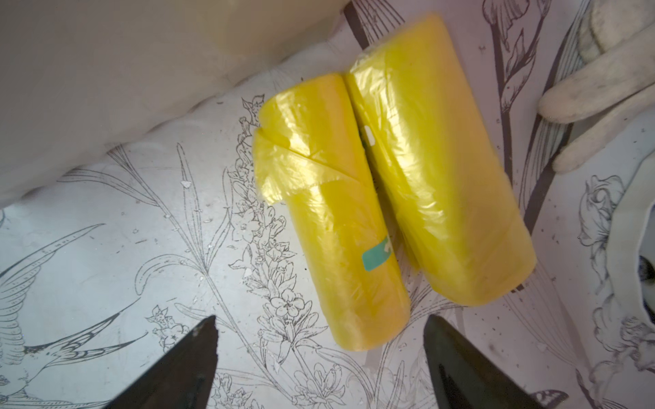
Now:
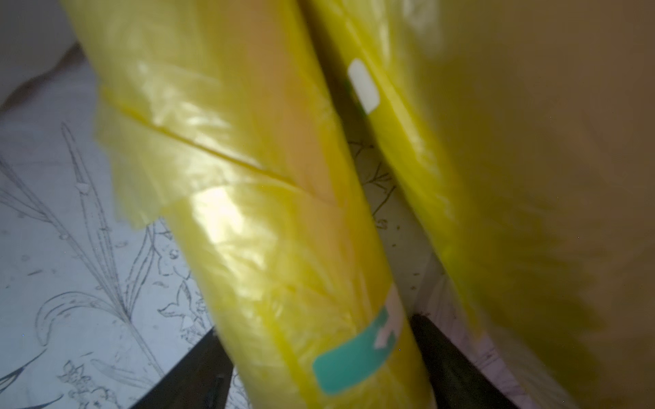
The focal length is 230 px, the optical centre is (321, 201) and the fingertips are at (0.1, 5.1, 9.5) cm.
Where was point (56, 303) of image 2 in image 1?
[154, 263]
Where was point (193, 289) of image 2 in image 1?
[254, 250]
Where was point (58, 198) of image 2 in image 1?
[167, 190]
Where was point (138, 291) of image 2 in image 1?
[215, 252]
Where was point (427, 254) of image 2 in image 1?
[394, 226]
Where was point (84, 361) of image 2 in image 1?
[168, 305]
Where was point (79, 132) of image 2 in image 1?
[189, 149]
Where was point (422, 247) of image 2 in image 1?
[393, 222]
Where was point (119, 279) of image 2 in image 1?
[203, 244]
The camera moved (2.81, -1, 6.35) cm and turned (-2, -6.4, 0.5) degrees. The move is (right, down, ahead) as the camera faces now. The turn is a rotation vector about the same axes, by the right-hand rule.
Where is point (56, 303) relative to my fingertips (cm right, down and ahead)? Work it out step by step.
Match in image 1: (154, 263)
Lens distortion: small
Without the rotation = (154, 263) rotated by (2, 6.4, -0.5) degrees = (192, 252)
Parallax in x = 192 - 56 = 136 px
Pixels from centre = 192 - 321 = -129 px
Depth = (focal length * move right - pixels from centre * move ahead) / parallax = (230 * 2.81 - (-129) * 6.35) / 136 = (646.3 - (-819.15)) / 136 = 1465.45 / 136 = 10.8 cm
Right of the camera ~ -12.5 cm
Down from the camera ~ 4.5 cm
From the fingertips = (right, down, depth) - fingertips = (-12.5, 4.5, 10.8) - (0.1, 5.1, 9.5) = (-12.6, -0.6, 1.3) cm
Is that point where the fingertips would close? no
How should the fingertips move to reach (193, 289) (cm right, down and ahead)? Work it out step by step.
Match in image 1: (254, 250)
Lens distortion: small
Without the rotation = (254, 250) rotated by (2, 6.4, -0.5) degrees = (282, 241)
Parallax in x = 282 - 193 = 89 px
Pixels from centre = 282 - 321 = -39 px
Depth = (focal length * move right - pixels from centre * move ahead) / parallax = (230 * 2.81 - (-39) * 6.35) / 89 = (646.3 - (-247.65)) / 89 = 893.95 / 89 = 10.0 cm
Right of the camera ~ -5.6 cm
Down from the camera ~ 3.6 cm
From the fingertips = (right, down, depth) - fingertips = (-5.6, 3.6, 10.0) - (0.1, 5.1, 9.5) = (-5.7, -1.5, 0.5) cm
Is that point where the fingertips would close? no
